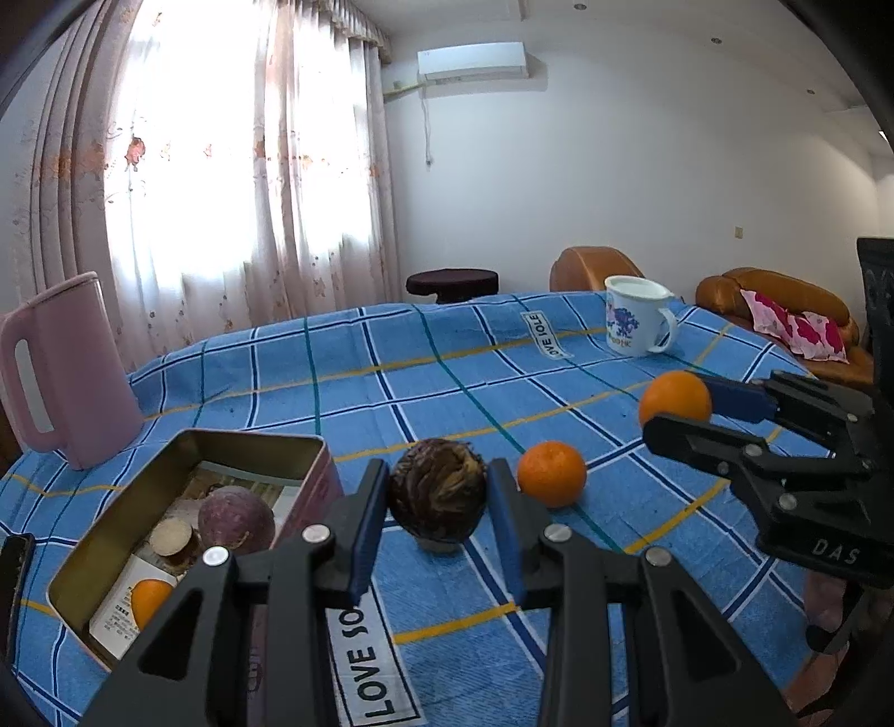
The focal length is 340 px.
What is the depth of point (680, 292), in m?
2.124
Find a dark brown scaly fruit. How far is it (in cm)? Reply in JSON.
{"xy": [437, 496], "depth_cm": 10.6}
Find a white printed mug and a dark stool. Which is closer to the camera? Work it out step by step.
White printed mug: pixel (637, 324), depth ≈ 39.6 cm
Dark stool: pixel (452, 283), depth ≈ 203.9 cm
Compare the depths: 39.6 < 203.9
Closer: white printed mug
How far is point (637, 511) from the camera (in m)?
0.189
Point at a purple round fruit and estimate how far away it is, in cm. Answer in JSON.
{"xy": [236, 521], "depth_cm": 15.1}
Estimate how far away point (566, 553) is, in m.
0.068
